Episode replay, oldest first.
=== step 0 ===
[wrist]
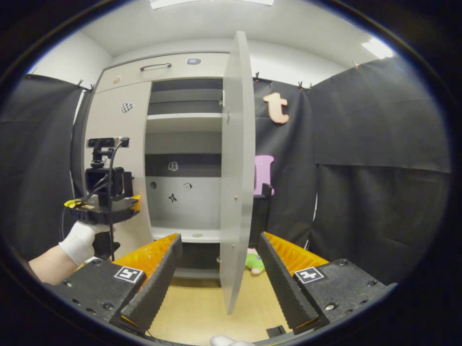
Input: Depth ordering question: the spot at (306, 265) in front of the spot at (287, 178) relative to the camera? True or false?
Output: True
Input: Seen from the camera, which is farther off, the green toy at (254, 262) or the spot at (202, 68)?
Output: The green toy at (254, 262)
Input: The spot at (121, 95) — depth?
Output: 363 millimetres
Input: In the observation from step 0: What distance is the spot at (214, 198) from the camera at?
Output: 803 millimetres
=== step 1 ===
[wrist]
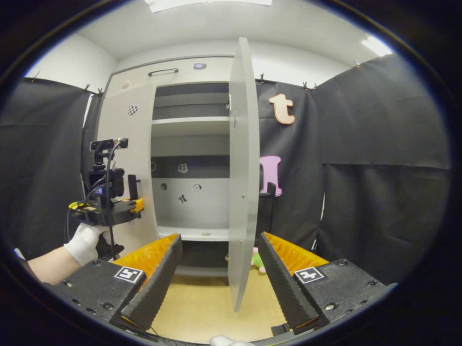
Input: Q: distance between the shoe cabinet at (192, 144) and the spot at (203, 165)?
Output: 140 millimetres
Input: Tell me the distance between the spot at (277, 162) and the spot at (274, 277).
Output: 990 millimetres
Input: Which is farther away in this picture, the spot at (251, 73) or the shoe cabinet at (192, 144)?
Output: The shoe cabinet at (192, 144)
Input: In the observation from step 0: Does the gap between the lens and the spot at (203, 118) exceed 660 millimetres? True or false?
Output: False
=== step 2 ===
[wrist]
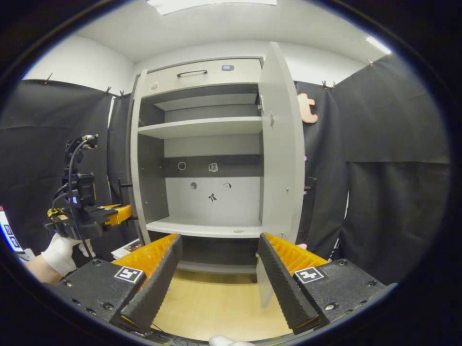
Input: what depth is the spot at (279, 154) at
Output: 320 millimetres
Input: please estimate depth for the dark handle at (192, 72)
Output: 467 millimetres
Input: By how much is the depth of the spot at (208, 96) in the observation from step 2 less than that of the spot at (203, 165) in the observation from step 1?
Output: 210 millimetres
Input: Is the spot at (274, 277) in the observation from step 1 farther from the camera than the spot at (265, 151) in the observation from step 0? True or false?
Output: False
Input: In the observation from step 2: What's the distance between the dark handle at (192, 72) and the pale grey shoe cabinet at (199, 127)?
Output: 262 millimetres
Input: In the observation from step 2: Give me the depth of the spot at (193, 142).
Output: 810 millimetres
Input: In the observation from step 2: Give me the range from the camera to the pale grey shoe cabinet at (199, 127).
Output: 534 millimetres
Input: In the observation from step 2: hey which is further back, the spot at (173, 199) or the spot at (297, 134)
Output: The spot at (173, 199)
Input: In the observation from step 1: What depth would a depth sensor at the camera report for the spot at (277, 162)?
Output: 1019 millimetres
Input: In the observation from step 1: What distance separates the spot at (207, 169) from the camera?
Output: 806 millimetres
